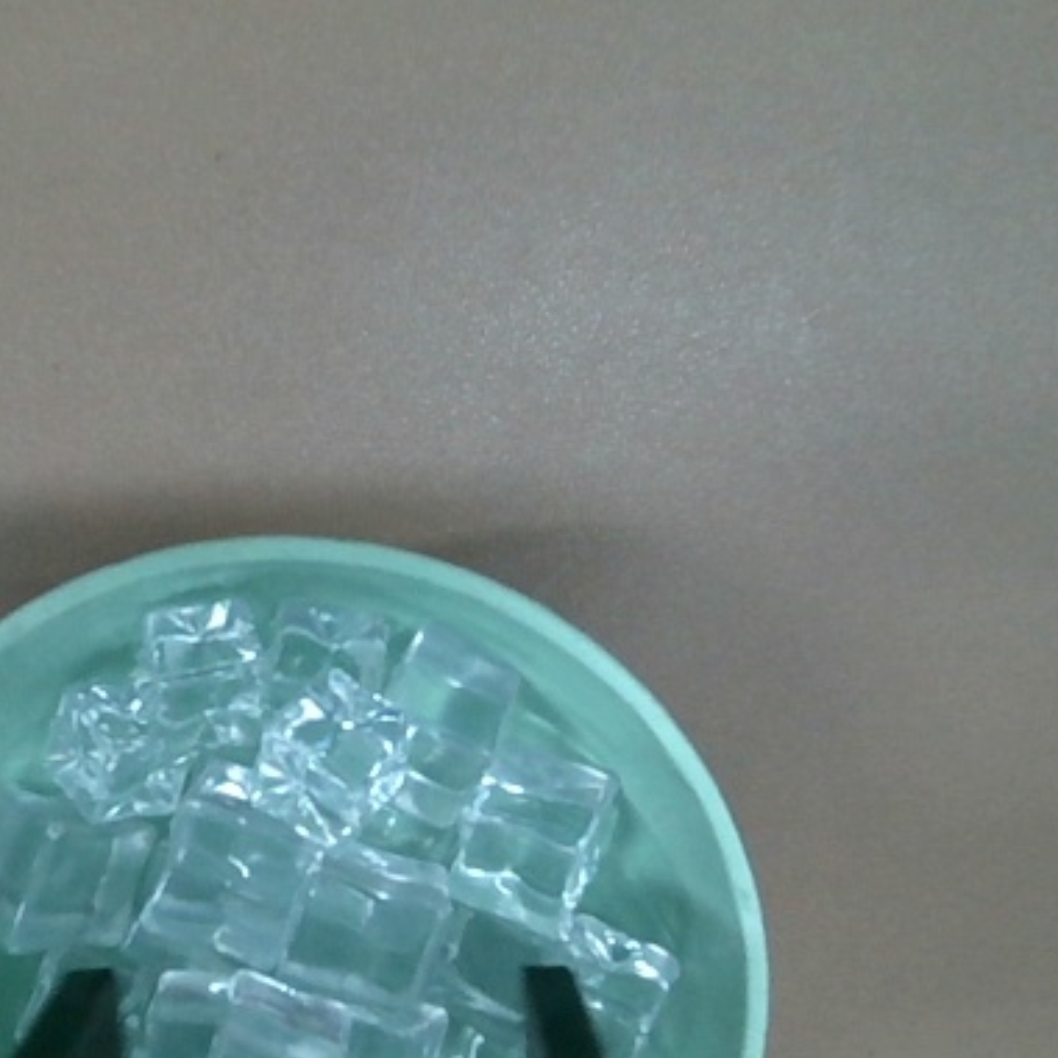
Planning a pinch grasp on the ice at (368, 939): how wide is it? About 2.4 cm
